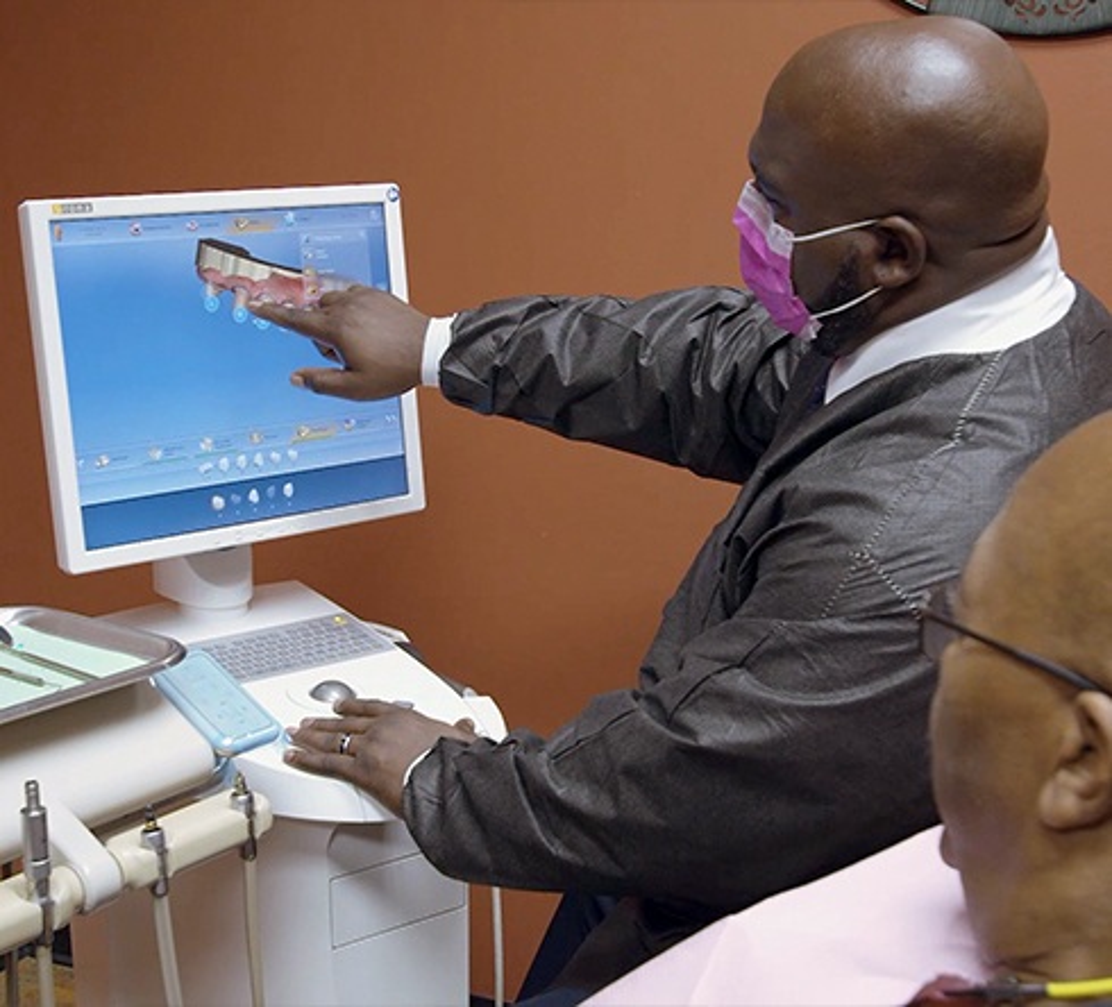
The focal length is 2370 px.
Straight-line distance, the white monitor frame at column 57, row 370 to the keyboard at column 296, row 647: 0.4 m.
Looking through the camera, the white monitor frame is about 2.3 m away.
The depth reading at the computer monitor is 2.4 m.
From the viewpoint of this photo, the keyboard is 2.4 m away.
